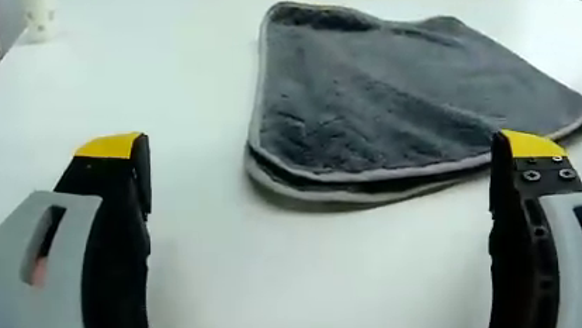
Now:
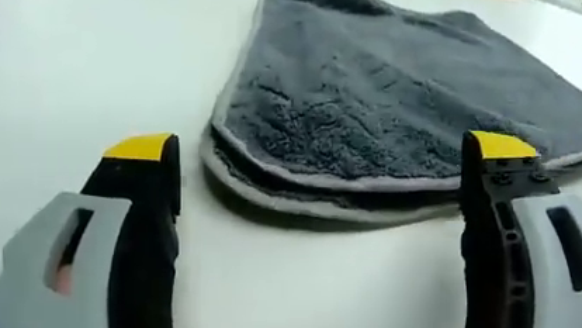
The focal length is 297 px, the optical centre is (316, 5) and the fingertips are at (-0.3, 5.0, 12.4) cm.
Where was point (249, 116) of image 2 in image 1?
[276, 137]
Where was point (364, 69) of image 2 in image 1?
[360, 87]
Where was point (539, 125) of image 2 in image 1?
[509, 117]
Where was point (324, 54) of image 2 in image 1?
[325, 78]
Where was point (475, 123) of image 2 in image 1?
[449, 122]
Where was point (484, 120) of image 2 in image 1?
[456, 119]
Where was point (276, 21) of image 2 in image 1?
[280, 50]
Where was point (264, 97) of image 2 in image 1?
[285, 122]
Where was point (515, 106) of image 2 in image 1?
[491, 102]
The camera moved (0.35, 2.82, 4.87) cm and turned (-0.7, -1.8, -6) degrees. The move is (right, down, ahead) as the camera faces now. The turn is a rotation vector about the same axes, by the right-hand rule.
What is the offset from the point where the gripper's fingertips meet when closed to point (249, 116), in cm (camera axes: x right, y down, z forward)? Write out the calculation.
Same point in image 1: (276, 137)
Lens distortion: small
Without the rotation = (276, 137) rotated by (0.7, 1.8, 6) degrees = (272, 128)
Shift in x = 272 - 249 = 23 px
Pixels from centre = 272 - 316 = -44 px
Depth = (focal length * move right - pixels from centre * move ahead) / shift = (297 * 0.35 - (-44) * 4.87) / 23 = (103.95 - (-214.28)) / 23 = 318.23 / 23 = 13.8 cm
Right of the camera: about -3.3 cm
Down from the camera: about 5.5 cm
Offset = (right, down, depth) - fingertips = (-3.3, 5.5, 13.8) - (-0.3, 5.0, 12.4) = (-3.0, 0.5, 1.4) cm
Between the fingers? maybe
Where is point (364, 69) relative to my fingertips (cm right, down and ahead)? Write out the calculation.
Same point in image 1: (360, 87)
Lens distortion: too large to triangulate
Estimated depth: about 19.7 cm
Right of the camera = (x - centre x) * depth / focal length = (364 - 316) * 19.7 / 297 = 3.2 cm
Down from the camera = (y - centre y) * depth / focal length = (69 - 5) * 19.7 / 297 = 4.2 cm
Offset = (right, down, depth) - fingertips = (3.2, 4.2, 19.7) - (-0.3, 5.0, 12.4) = (3.5, -0.8, 7.3) cm
Between the fingers? no
